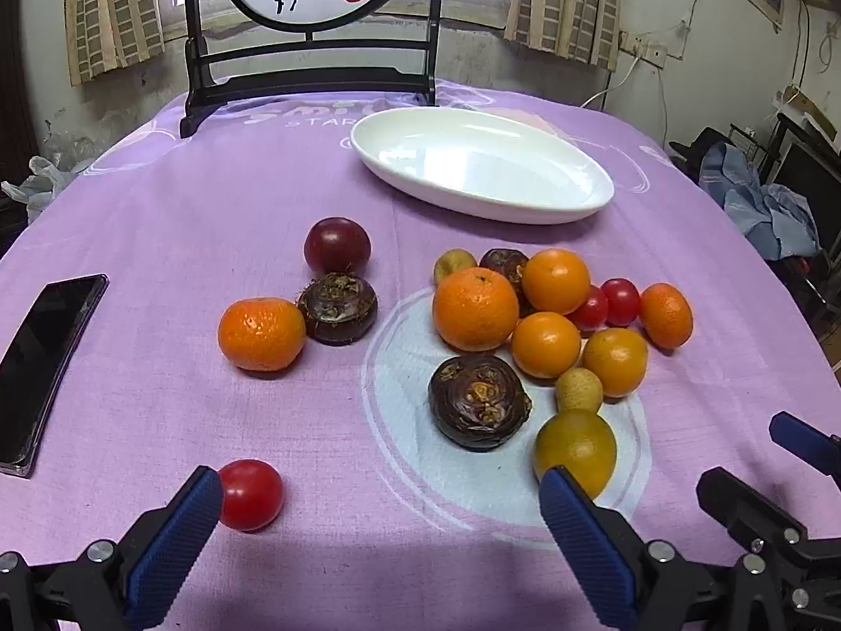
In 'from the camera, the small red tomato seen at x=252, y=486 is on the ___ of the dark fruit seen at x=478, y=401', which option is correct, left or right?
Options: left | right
left
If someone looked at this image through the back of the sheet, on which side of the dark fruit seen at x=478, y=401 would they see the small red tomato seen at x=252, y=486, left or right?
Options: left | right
right
